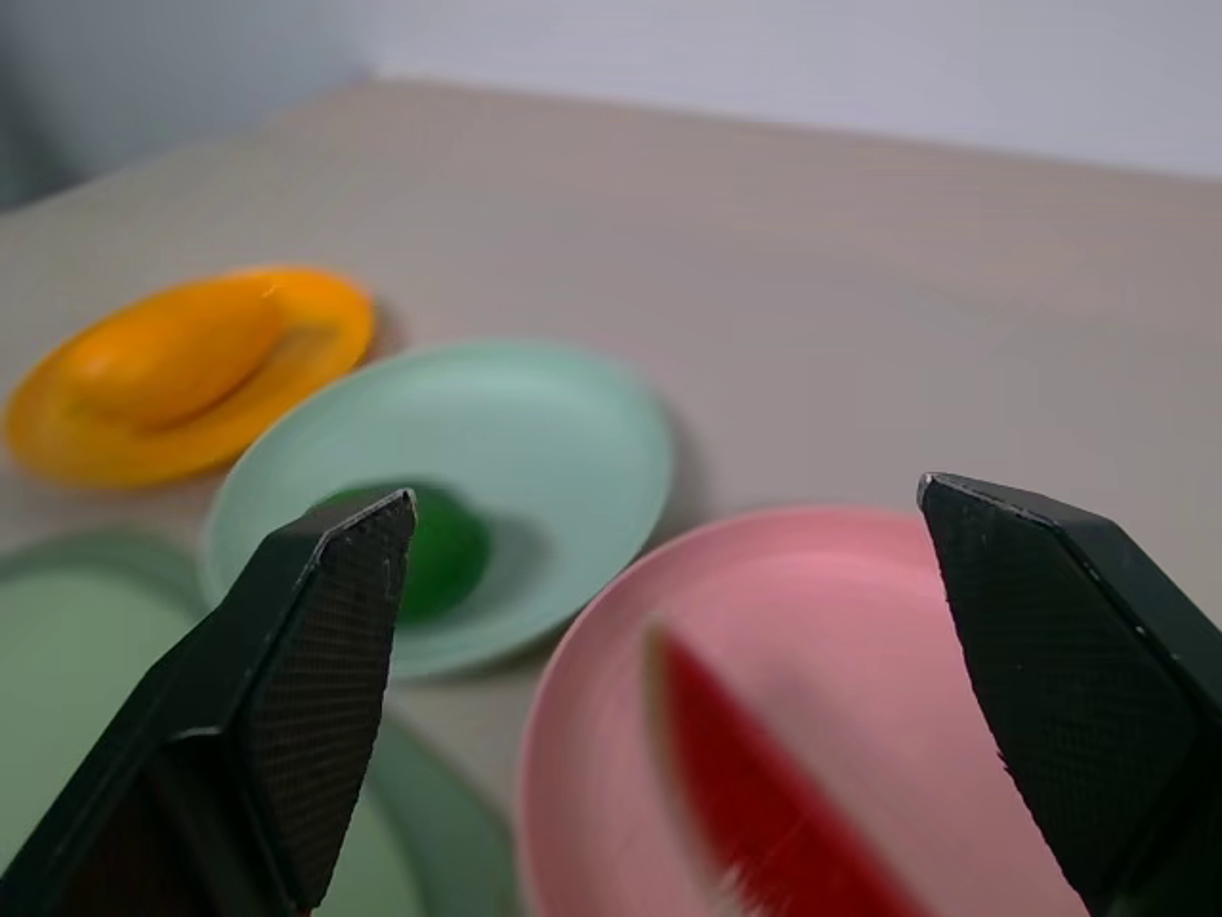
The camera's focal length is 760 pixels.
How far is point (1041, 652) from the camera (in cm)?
7.6
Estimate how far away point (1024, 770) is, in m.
0.078
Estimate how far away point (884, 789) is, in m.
0.219
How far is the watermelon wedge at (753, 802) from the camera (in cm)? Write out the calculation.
Actual span ≈ 3.8 cm
Endpoints: (695, 851), (798, 766)
Apparent span = √((798 − 695)² + (851 − 766)²) = 134 px
Depth = focal length × actual span ÷ apparent span = 760 × 3.8 ÷ 134 = 21.6 cm
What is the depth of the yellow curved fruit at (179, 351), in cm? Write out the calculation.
Actual span ≈ 11.8 cm
Endpoints: (79, 401), (274, 304)
Apparent span = √((274 − 79)² + (401 − 304)²) = 218 px
Depth = focal length × actual span ÷ apparent span = 760 × 11.8 ÷ 218 = 41.1 cm
